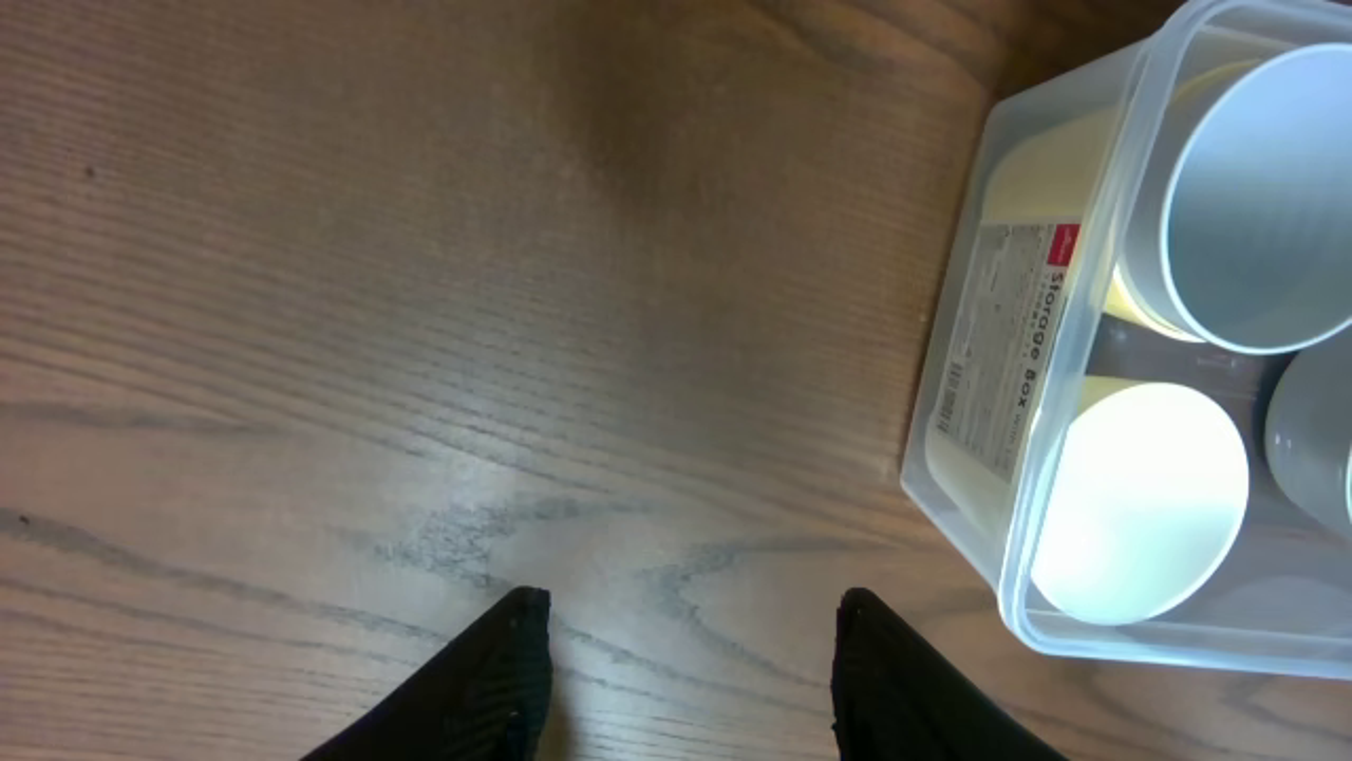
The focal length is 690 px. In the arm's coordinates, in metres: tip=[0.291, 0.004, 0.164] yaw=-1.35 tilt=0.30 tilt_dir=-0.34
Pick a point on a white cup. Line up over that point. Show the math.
White cup: pixel (1148, 504)
Spot straight below the gripper: (604, 383)
Offset right in the picture ≈ 0.160 m
Offset up in the picture ≈ -0.024 m
Picture right, in the arm's axes = (cos(yaw), sin(yaw)) = (cos(-1.35), sin(-1.35)) = (0.219, -0.976)
Picture up, in the arm's axes = (-sin(yaw), cos(yaw)) = (0.976, 0.219)
Move = offset right × picture right + offset up × picture up = 0.160 × (0.219, -0.976) + (-0.024) × (0.976, 0.219) = (0.012, -0.161) m
New position = tip + move = (0.291, 0.004) + (0.012, -0.161) = (0.303, -0.157) m
Length of the move = √(0.012² + (-0.161)²) = 0.161 m
Already lined up (within 0.02 m)? 0.161 ≥ 0.02, so no
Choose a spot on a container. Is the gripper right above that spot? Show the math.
Container: pixel (1025, 337)
Spot straight below the gripper: (604, 383)
Offset right in the picture ≈ 0.121 m
Offset up in the picture ≈ 0.027 m
Picture right, in the arm's axes = (cos(yaw), sin(yaw)) = (cos(-1.35), sin(-1.35)) = (0.219, -0.976)
Picture up, in the arm's axes = (-sin(yaw), cos(yaw)) = (0.976, 0.219)
Move = offset right × picture right + offset up × picture up = 0.121 × (0.219, -0.976) + 0.027 × (0.976, 0.219) = (0.053, -0.112) m
New position = tip + move = (0.291, 0.004) + (0.053, -0.112) = (0.344, -0.108) m
Length of the move = √(0.053² + (-0.112)²) = 0.124 m
Lined up (within 0.02 m)? 0.124 ≥ 0.02, so no
